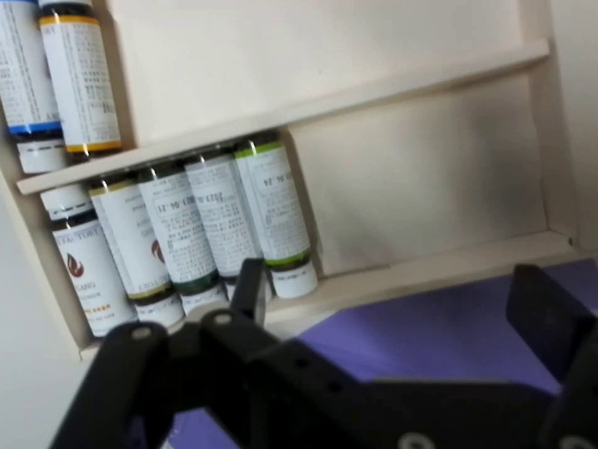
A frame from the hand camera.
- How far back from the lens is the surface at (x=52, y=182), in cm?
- 21.3 cm
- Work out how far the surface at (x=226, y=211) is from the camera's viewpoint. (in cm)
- 21.8 cm
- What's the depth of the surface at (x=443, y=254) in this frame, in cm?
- 23.7 cm
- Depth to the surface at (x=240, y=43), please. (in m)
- 0.218 m
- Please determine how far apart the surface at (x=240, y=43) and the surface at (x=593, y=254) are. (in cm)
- 18.9 cm
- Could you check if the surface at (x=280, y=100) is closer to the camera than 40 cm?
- Yes
